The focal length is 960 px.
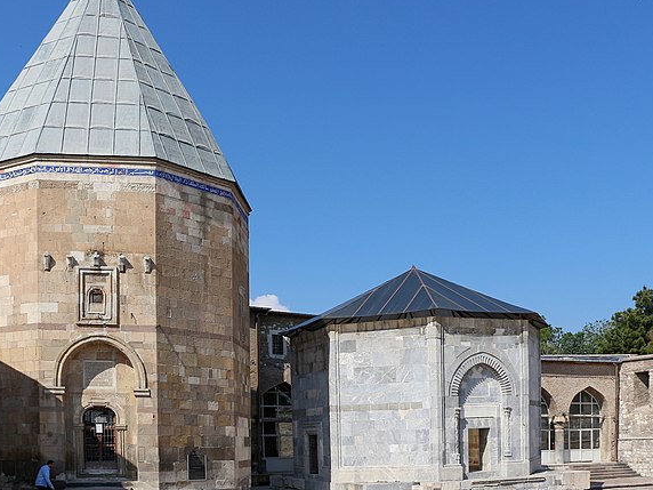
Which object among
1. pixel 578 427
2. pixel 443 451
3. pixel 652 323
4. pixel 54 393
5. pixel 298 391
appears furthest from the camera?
pixel 652 323

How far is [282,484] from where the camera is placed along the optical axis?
95.5ft

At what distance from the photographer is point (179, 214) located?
70.2 ft

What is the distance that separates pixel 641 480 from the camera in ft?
108

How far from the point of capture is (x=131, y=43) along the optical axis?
927 inches

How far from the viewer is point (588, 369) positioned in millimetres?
36017

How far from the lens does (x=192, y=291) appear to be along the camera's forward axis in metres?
21.5

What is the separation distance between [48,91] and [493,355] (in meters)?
13.3

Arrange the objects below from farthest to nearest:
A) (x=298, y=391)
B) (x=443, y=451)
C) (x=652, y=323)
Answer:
(x=652, y=323) > (x=298, y=391) > (x=443, y=451)

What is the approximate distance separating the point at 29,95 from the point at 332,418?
1155 centimetres

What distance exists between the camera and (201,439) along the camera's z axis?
21.2 meters

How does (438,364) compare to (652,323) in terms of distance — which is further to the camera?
(652,323)

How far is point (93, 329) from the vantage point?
2017cm

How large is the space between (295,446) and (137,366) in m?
9.61

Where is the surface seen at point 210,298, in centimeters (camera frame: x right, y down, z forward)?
(-267, 124, 2193)

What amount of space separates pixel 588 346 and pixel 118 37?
166ft

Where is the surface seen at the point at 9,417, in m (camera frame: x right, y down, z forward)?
(-6.72, 3.66, 19.99)

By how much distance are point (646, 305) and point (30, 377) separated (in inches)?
1267

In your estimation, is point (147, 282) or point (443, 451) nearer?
point (147, 282)

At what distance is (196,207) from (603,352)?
29887mm

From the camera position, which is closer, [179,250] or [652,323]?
[179,250]

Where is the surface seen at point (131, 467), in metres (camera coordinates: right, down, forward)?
(-4.11, 4.71, 20.02)

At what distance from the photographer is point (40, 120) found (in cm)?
2143
